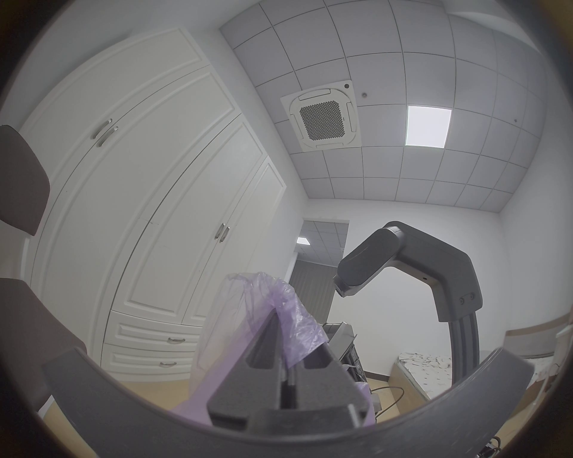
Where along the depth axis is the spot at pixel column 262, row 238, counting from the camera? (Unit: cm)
125.9 centimeters
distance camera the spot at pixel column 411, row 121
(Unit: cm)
125.3 centimeters
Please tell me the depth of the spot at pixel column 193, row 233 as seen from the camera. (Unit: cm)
75.4 centimeters
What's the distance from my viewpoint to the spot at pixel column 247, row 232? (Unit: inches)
44.1 inches
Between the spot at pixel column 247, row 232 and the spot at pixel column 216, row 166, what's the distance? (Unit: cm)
50.4 centimeters
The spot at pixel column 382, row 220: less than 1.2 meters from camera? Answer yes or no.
No
